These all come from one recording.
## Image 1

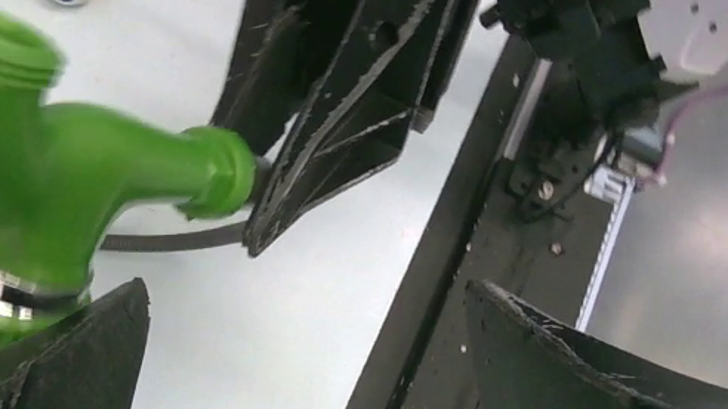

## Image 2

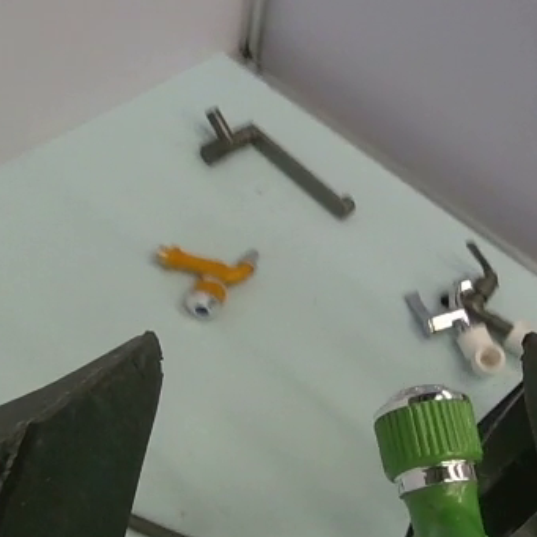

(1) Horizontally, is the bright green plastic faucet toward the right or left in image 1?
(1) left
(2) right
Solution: 1
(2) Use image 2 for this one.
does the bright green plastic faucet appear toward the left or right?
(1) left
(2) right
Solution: 2
